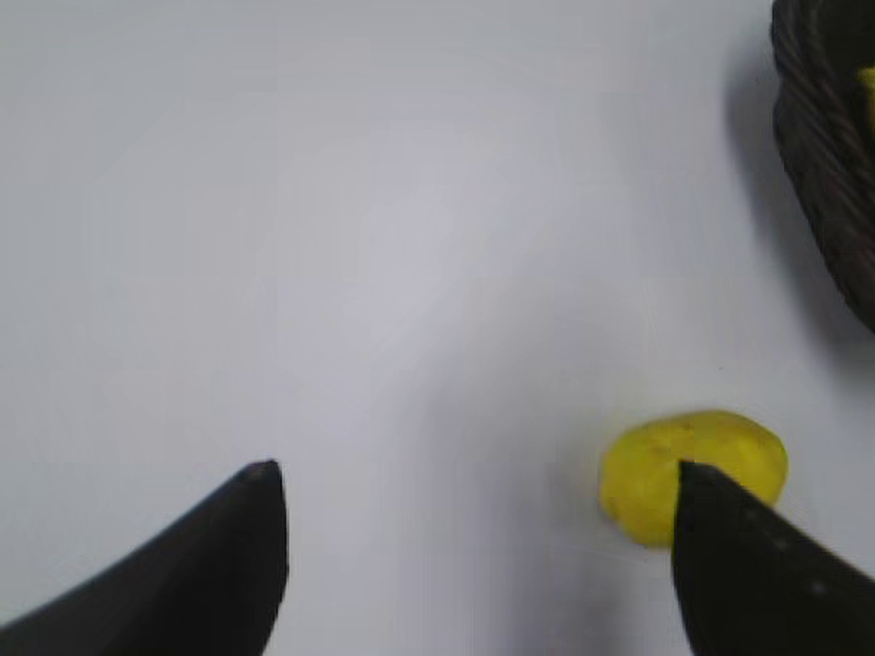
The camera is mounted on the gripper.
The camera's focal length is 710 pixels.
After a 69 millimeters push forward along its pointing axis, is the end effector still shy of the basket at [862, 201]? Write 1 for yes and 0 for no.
1

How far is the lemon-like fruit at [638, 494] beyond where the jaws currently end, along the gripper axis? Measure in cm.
15.7 centimeters or so.

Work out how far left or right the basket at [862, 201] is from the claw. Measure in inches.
Roughly 5.6 inches right.

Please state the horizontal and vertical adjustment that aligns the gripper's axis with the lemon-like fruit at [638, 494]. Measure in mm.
Move the gripper 70 millimeters right and 100 millimeters down.

